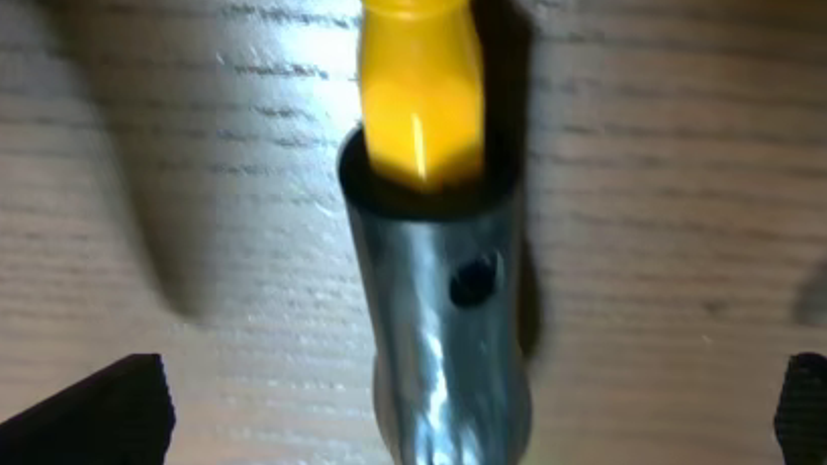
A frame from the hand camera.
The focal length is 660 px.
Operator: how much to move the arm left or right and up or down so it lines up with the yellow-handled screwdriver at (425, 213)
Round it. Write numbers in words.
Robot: Left: zero centimetres / up: four centimetres.
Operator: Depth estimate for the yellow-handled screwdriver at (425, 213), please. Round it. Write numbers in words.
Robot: Six centimetres.
